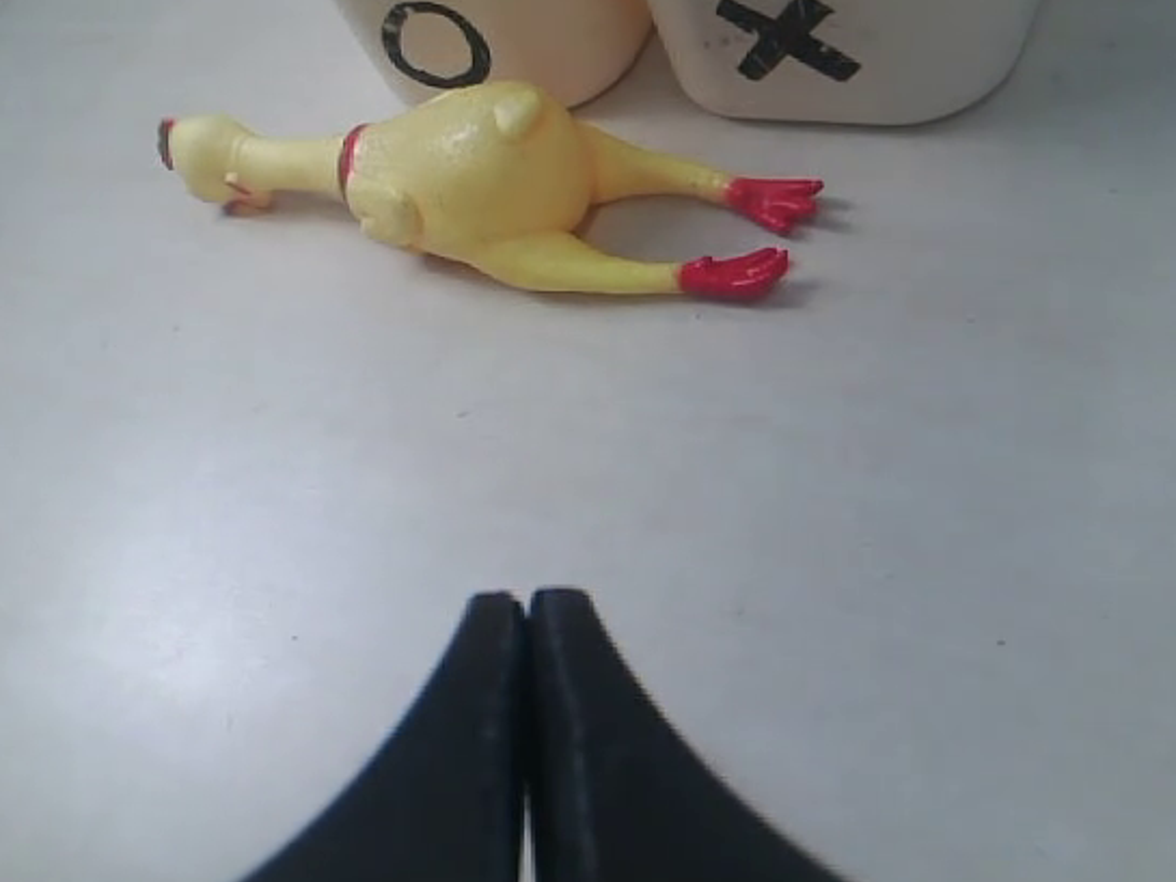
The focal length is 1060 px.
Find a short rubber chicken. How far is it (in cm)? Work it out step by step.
Location: (484, 175)
Opposite edges: (462, 261), (510, 82)
Size in the image = √((510 - 462)² + (261 - 82)²) = 185 px
Physical size ≈ 8.2 cm
Distance = focal length · physical size / size in the image = 1060 · 8.2 / 185 = 47.0 cm
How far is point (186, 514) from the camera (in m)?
0.488
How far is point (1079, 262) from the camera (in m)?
0.399
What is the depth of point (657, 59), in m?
0.561
